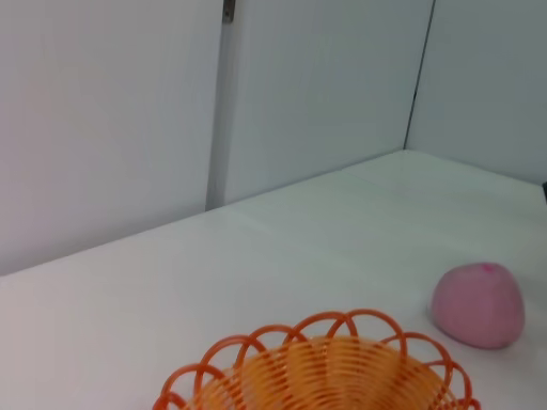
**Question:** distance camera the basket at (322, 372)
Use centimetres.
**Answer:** About 36.3 cm

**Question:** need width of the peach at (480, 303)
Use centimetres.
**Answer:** About 6.5 cm

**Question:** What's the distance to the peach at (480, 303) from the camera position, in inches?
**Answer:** About 17.3 in

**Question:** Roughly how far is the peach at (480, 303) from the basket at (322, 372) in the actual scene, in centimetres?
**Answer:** About 13.1 cm

